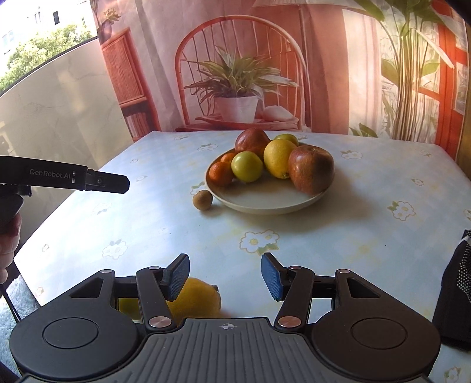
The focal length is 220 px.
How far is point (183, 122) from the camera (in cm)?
73.9
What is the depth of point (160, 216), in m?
0.323
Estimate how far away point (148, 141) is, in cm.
62.6
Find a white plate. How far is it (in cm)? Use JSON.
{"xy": [270, 196], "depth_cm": 30.2}
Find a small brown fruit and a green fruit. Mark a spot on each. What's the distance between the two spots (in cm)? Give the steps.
Small brown fruit: at (203, 198), depth ≈ 30.1 cm
Green fruit: at (247, 166), depth ≈ 30.9 cm
Difference in the image plane ≈ 7.7 cm
Depth difference = 30.9 − 30.1 = 0.8 cm
Distance = √(difference in the image plane² + depth difference²) = √(7.7² + 0.8²) = 7.7 cm
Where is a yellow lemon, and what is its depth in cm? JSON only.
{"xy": [277, 152], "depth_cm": 29.7}
